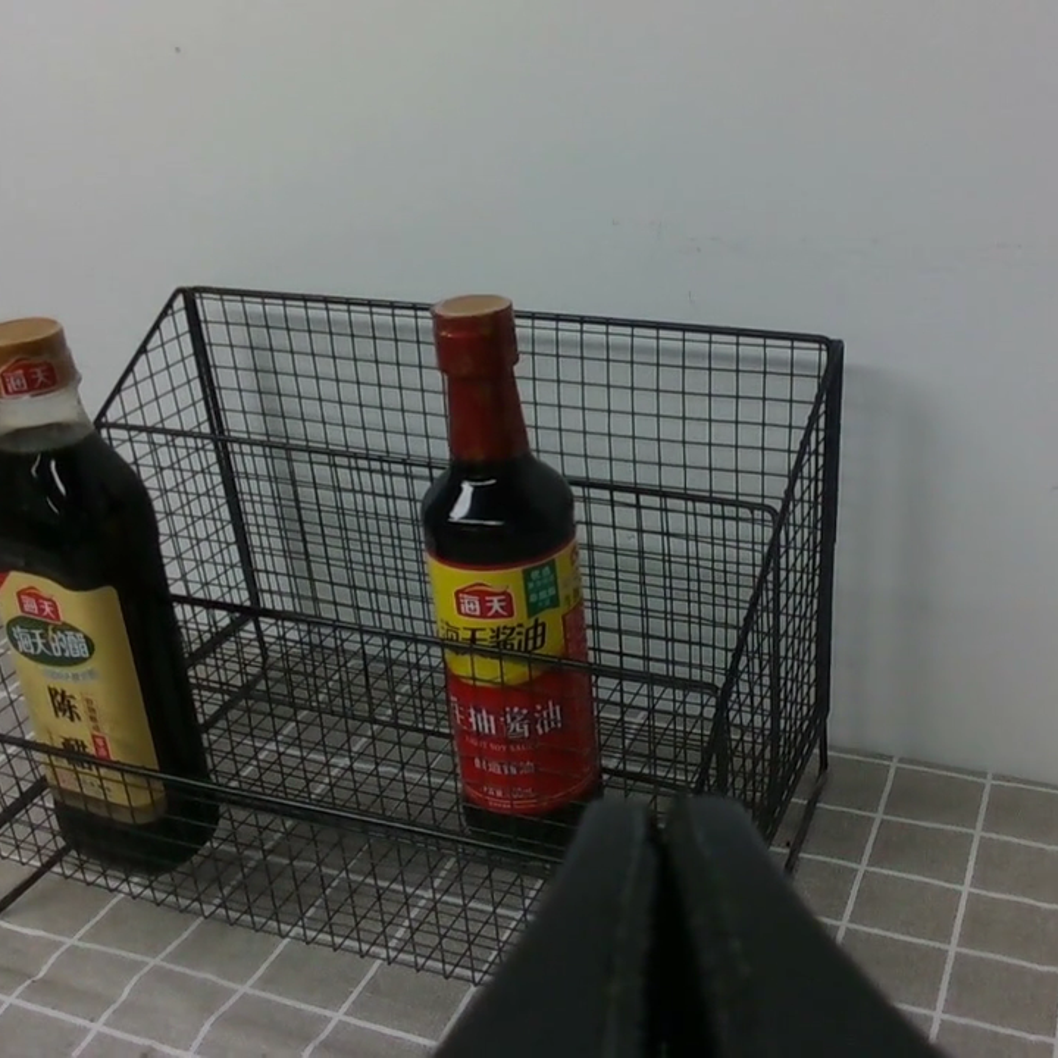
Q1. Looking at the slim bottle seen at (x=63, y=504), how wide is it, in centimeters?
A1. 6.8 centimeters

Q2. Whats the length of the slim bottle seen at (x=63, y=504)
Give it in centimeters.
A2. 25.3 centimeters

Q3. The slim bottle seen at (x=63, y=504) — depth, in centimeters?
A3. 53.1 centimeters

